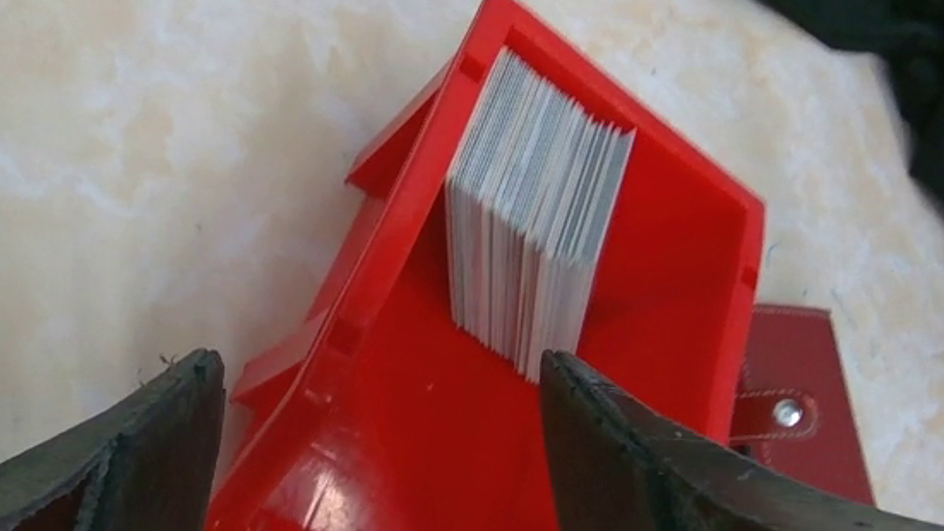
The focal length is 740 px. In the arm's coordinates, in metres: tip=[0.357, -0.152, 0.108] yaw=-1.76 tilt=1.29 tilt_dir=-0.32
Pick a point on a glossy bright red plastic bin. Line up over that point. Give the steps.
Glossy bright red plastic bin: at (384, 528)
Where the gripper would land: (345, 388)
Offset right in the picture: about 0.044 m
Offset up in the picture: about -0.024 m
Picture right, in the arm's axes = (cos(yaw), sin(yaw)) = (cos(-1.76), sin(-1.76)) = (-0.188, -0.982)
Picture up, in the arm's axes = (-sin(yaw), cos(yaw)) = (0.982, -0.188)
Move = offset right * picture right + offset up * picture up = 0.044 * (-0.188, -0.982) + (-0.024) * (0.982, -0.188) = (-0.032, -0.039) m
Target = tip + move = (0.357, -0.152) + (-0.032, -0.039) = (0.325, -0.191) m
Distance to move = sqrt((-0.032)^2 + (-0.039)^2) = 0.050 m
Lined up before moving (within 0.02 m)? 0.050 >= 0.02, so no
